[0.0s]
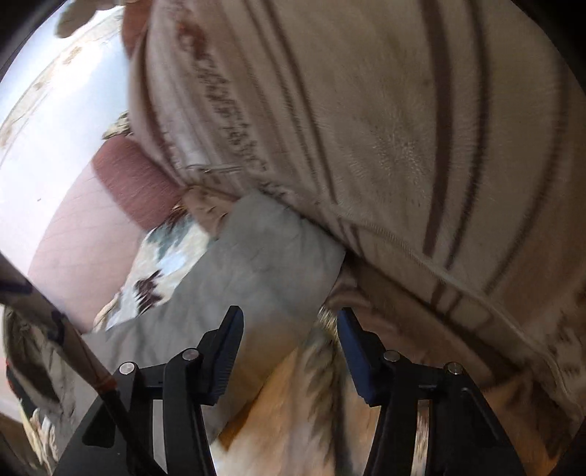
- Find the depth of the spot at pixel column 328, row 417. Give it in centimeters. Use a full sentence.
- The range from the camera to the spot at pixel column 328, row 417 is 12.3 centimeters.
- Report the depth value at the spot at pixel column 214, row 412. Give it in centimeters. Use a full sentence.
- The spot at pixel column 214, row 412 appears at a camera distance of 11.7 centimeters.
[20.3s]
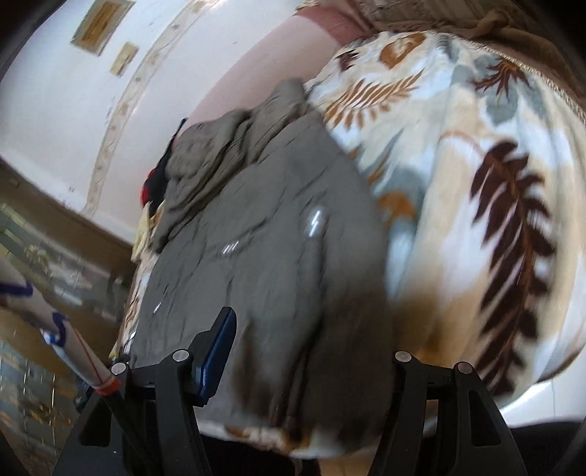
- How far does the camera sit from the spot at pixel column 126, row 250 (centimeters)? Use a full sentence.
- The scene depth at the spot at pixel column 126, row 250 is 124.6 centimeters.
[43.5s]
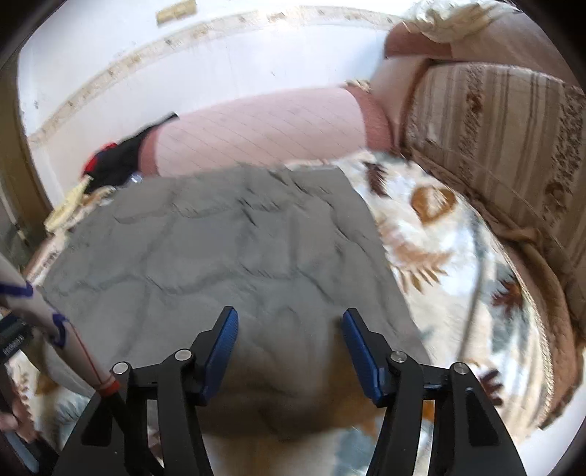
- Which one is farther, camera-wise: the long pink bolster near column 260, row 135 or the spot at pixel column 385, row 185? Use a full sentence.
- Comparing the spot at pixel column 385, row 185 and the long pink bolster near column 260, row 135, the more distant object is the long pink bolster near column 260, row 135.
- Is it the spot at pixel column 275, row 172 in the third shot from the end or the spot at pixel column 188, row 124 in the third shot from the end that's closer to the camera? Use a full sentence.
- The spot at pixel column 275, row 172 in the third shot from the end and the spot at pixel column 188, row 124 in the third shot from the end differ in depth, and the closer of them is the spot at pixel column 275, row 172 in the third shot from the end.
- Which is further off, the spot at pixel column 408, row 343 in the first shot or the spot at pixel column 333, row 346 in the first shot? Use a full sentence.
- Ranking the spot at pixel column 408, row 343 in the first shot and the spot at pixel column 333, row 346 in the first shot by depth, the farther comes out as the spot at pixel column 333, row 346 in the first shot.
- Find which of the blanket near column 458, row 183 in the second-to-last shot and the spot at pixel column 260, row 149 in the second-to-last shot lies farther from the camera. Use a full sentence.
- Seen from the camera, of the blanket near column 458, row 183 in the second-to-last shot and the spot at pixel column 260, row 149 in the second-to-last shot the further one is the spot at pixel column 260, row 149 in the second-to-last shot.
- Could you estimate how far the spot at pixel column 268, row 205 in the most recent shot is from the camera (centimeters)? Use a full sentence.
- As far as I can tell, the spot at pixel column 268, row 205 in the most recent shot is 23.3 centimeters from the camera.
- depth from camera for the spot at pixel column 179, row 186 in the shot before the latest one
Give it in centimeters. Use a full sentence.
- The range from the camera to the spot at pixel column 179, row 186 in the shot before the latest one is 40.2 centimeters.
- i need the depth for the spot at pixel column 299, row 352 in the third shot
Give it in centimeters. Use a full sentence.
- The spot at pixel column 299, row 352 in the third shot lies at roughly 13.2 centimeters from the camera.
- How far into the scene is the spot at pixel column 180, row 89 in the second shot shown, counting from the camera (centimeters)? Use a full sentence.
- Seen from the camera, the spot at pixel column 180, row 89 in the second shot shown lies at a depth of 70.6 centimeters.
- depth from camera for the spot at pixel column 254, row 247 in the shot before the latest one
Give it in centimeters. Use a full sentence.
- The distance from the camera to the spot at pixel column 254, row 247 in the shot before the latest one is 18.3 centimeters.
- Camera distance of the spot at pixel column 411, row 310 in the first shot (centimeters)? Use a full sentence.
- Along the camera's viewing axis, the spot at pixel column 411, row 310 in the first shot is 13.3 centimeters out.
